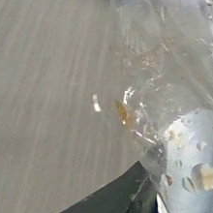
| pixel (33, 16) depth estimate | 23.2 inches |
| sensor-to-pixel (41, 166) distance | 16.5 inches |
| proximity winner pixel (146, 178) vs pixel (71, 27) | Pixel (146, 178) |
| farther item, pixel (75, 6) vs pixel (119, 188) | Pixel (75, 6) |
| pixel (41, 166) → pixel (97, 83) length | 5.4 inches |
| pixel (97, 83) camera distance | 20.3 inches |
